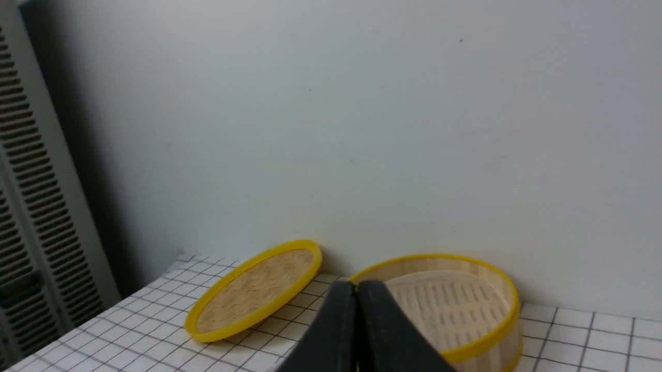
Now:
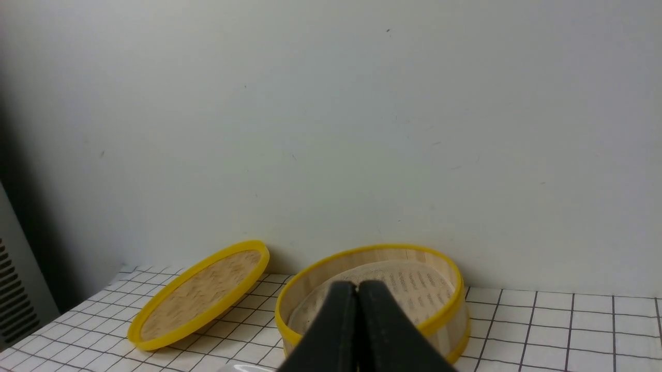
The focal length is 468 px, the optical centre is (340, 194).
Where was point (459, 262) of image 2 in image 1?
[514, 277]
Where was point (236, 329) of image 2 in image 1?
[287, 327]
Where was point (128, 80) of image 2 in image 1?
[195, 80]
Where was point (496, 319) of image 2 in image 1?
[550, 338]
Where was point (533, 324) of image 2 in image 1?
[589, 347]
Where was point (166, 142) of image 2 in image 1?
[227, 140]
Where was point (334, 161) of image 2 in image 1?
[391, 168]
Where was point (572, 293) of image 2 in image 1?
[632, 317]
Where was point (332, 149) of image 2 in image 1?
[389, 156]
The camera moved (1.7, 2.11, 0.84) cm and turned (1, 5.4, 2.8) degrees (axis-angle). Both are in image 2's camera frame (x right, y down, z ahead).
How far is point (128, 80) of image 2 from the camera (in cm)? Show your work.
In image 1: (195, 80)
Lens distortion: small
Corrected for the turn = (195, 80) rotated by (-1, -5.4, -2.8) degrees = (140, 93)
Disparity in y = 93 - 80 = 13 px
Pixels from centre = 93 - 194 = -101 px
Depth = (focal length · move down - pixels from centre · move ahead) / disparity = (468 · 2.11 - (-101) · 0.84) / 13 = (987.48 - (-84.84)) / 13 = 1072.32 / 13 = 82.5 cm
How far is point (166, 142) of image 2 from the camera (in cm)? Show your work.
In image 1: (227, 140)
Lens distortion: small
Corrected for the turn = (227, 140) rotated by (-1, -5.4, -2.8) degrees = (177, 154)
Disparity in y = 154 - 142 = 12 px
Pixels from centre = 154 - 194 = -40 px
Depth = (focal length · move down - pixels from centre · move ahead) / disparity = (468 · 2.11 - (-40) · 0.84) / 12 = (987.48 - (-33.6)) / 12 = 1021.08 / 12 = 85.1 cm
